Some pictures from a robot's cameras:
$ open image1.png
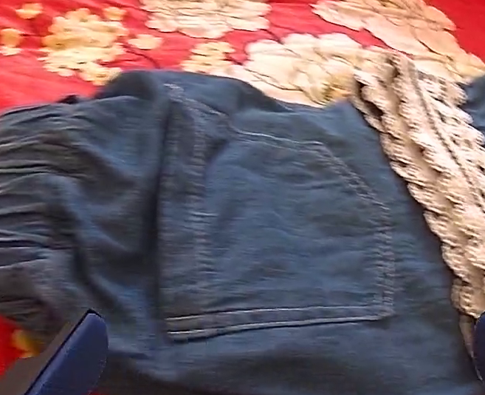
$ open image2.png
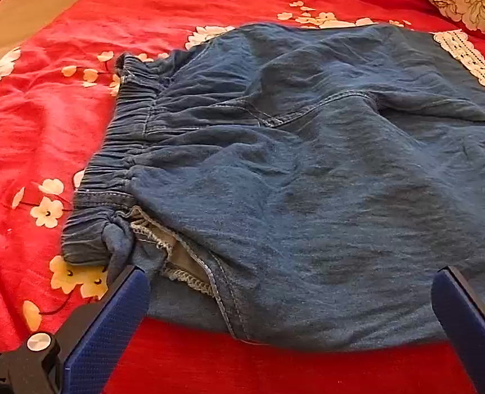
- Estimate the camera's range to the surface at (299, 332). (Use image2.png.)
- Around 155 millimetres
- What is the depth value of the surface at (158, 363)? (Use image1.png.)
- Around 134 millimetres
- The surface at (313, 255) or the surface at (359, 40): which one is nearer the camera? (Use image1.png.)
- The surface at (313, 255)
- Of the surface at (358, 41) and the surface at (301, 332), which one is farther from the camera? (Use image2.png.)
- The surface at (358, 41)
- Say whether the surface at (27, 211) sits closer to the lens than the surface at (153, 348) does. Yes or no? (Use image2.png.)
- No
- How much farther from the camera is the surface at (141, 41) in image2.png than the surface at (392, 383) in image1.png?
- 213 millimetres
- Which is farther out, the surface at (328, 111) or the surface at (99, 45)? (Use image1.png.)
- The surface at (99, 45)
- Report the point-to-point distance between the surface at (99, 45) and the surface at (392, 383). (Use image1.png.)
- Around 284 millimetres
